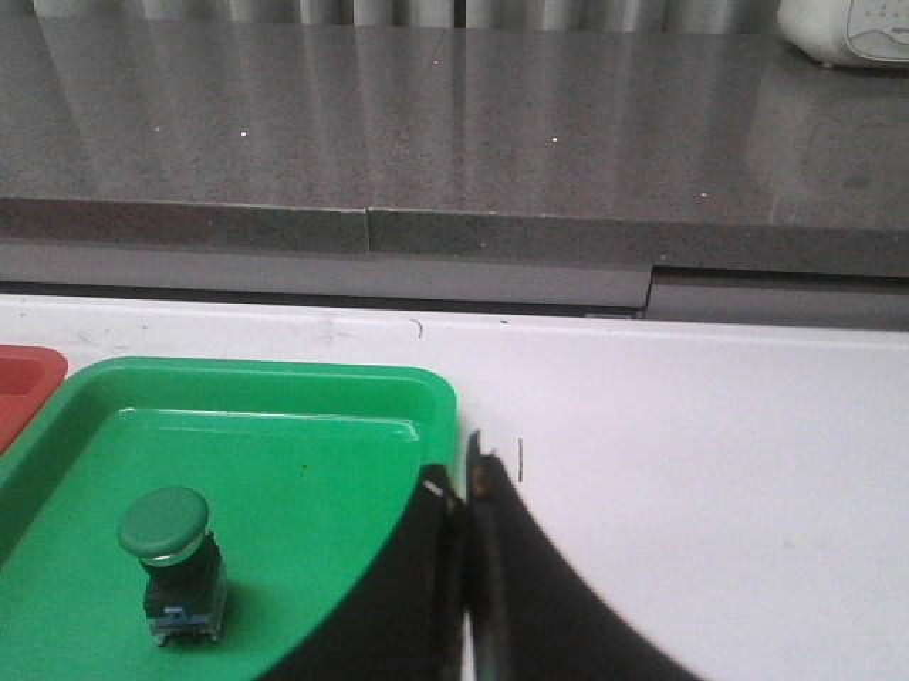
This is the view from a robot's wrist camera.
How wide must the gripper open to fit around the green button?
4 centimetres

So how far away from us is the green button in this picture?
31 centimetres

